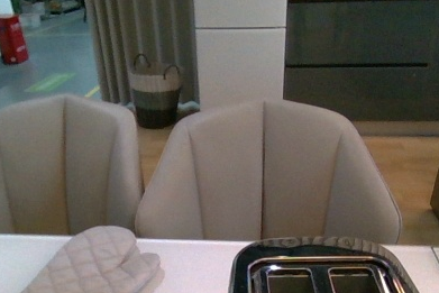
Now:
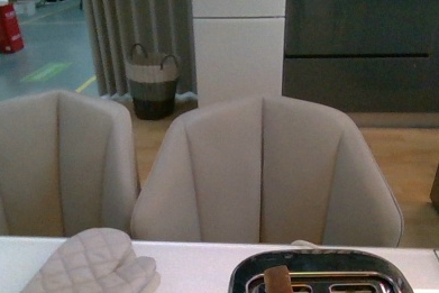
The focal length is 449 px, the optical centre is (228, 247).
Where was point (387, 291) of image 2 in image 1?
[383, 274]
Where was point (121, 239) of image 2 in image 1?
[126, 236]
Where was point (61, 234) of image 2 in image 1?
[66, 232]
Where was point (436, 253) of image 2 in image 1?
[433, 249]
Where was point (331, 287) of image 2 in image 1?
[330, 271]
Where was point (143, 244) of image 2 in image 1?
[147, 241]
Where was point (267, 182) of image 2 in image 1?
[268, 183]
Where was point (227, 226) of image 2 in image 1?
[229, 226]
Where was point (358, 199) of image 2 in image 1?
[357, 199]
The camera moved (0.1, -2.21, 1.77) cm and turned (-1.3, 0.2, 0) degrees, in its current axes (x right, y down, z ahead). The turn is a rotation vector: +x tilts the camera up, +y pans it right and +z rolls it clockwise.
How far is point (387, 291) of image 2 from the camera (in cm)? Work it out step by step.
Same point in image 1: (383, 274)
Lens distortion: small
Without the rotation = (383, 274) rotated by (1.3, -0.2, 0) degrees = (381, 264)
Shift in y = 264 - 291 = -27 px
Pixels from centre = 264 - 247 = 17 px
Depth = (focal length * move down - pixels from centre * move ahead) / shift = (449 * (-2.21) - 17 * 1.77) / (-27) = (-992.29 - 30.09) / (-27) = -1022.38 / (-27) = 37.9 cm
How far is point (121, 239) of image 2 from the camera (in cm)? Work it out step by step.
Same point in image 1: (126, 236)
Lens distortion: small
Without the rotation = (126, 236) rotated by (1.3, -0.2, 0) degrees = (124, 226)
Shift in y = 226 - 239 = -13 px
Pixels from centre = 226 - 247 = -21 px
Depth = (focal length * move down - pixels from centre * move ahead) / shift = (449 * (-2.21) - (-21) * 1.77) / (-13) = (-992.29 - (-37.17)) / (-13) = -955.12 / (-13) = 73.5 cm
